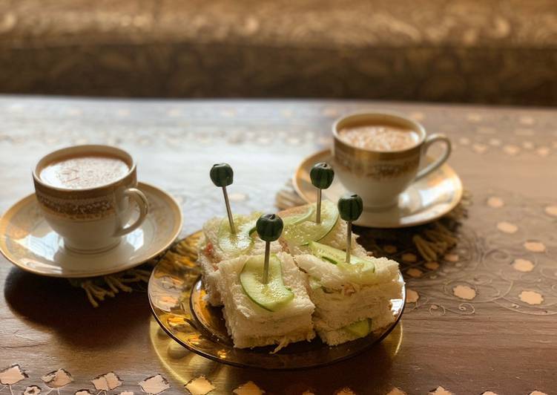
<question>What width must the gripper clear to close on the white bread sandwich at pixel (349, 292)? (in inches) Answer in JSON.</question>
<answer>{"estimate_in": 2.6}</answer>
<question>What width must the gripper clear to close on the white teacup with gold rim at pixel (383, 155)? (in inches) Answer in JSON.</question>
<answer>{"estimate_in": 3.2}</answer>
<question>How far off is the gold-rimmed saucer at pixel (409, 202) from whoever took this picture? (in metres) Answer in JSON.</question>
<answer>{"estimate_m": 0.865}</answer>
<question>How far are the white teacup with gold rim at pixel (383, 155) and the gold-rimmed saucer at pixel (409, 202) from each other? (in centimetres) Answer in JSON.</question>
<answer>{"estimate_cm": 6.7}</answer>
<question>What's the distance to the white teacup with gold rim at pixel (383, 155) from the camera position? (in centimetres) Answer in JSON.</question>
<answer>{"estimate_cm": 82.0}</answer>
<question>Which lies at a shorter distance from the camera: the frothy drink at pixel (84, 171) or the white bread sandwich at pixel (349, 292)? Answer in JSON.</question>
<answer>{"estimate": "white bread sandwich"}</answer>
